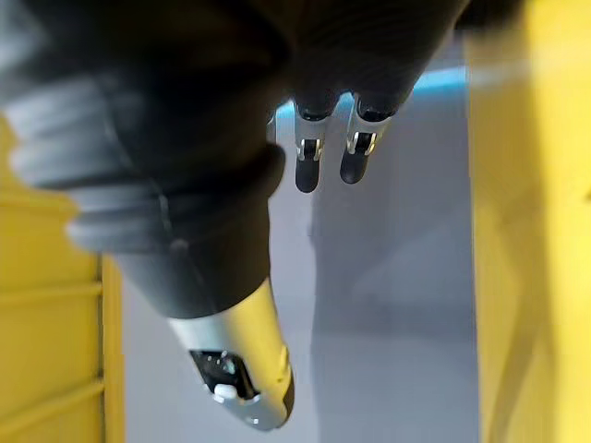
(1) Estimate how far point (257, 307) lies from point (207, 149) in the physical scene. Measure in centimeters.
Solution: My estimate is 5.0 centimeters.
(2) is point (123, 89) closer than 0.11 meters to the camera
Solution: Yes
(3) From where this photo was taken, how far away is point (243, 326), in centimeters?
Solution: Roughly 8.3 centimeters.
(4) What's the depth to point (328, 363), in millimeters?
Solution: 742 millimeters or so.
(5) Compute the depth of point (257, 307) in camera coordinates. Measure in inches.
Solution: Around 3.3 inches.
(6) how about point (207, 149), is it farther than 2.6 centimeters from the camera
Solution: Yes
